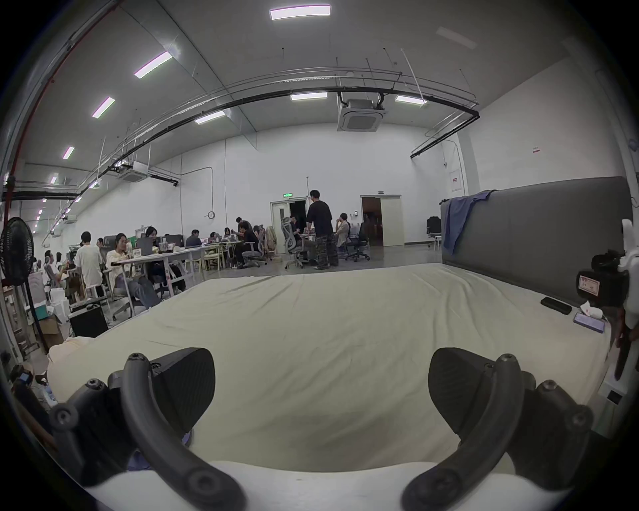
The camera sees point (376, 162) at a depth of 6.88m.
The z-distance from the camera to point (266, 251) is 5.24m.
Point (214, 185) has a depth from the camera of 6.98m.
From where the picture was taken, point (382, 93) is about 2.83m away.
The depth of point (378, 251) is 6.17m.
